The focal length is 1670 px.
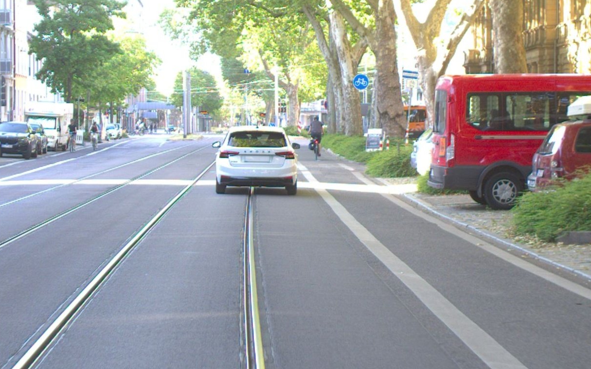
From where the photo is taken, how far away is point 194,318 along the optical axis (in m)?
12.9

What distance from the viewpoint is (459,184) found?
3061 centimetres

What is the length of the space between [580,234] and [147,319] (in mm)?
10325

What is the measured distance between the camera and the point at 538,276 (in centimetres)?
1801

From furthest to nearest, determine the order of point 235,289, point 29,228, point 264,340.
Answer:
point 29,228 > point 235,289 > point 264,340

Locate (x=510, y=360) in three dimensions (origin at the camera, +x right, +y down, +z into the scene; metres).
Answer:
(1.44, 1.17, 11.24)

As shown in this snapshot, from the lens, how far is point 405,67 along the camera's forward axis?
64.5 meters

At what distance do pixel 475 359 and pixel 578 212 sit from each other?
11659 mm

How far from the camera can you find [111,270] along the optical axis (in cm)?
1699

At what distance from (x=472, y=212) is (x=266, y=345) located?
19.0 meters

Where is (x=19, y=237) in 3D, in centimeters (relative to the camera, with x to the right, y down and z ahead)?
(-359, 69, 2163)

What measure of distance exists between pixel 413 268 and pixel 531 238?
5.75 m

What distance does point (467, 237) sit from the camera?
23589mm

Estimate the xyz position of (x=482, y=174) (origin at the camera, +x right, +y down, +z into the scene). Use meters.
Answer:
(3.40, -0.18, 30.52)

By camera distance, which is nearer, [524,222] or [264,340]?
[264,340]

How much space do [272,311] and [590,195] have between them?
1039 centimetres

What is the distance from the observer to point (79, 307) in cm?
1360

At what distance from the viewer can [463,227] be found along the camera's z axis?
25.9 m

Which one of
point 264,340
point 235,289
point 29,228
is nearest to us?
point 264,340

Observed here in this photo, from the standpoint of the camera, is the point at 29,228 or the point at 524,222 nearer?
the point at 29,228

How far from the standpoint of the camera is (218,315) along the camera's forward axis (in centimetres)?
1306

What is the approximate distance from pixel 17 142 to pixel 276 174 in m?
44.3
